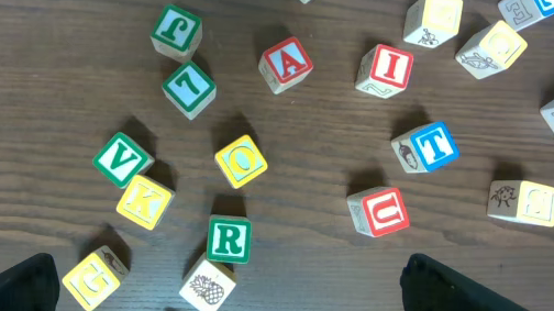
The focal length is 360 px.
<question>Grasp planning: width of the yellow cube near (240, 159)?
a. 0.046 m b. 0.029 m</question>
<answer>b</answer>
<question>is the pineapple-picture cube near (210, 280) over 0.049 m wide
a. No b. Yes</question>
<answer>a</answer>
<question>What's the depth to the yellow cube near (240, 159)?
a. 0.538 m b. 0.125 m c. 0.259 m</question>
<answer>c</answer>
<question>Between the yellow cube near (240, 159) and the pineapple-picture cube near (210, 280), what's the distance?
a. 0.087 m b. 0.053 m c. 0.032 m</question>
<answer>a</answer>
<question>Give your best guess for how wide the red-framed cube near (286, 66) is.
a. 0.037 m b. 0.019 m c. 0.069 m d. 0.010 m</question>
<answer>a</answer>
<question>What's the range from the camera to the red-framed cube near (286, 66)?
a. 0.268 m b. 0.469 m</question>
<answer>a</answer>
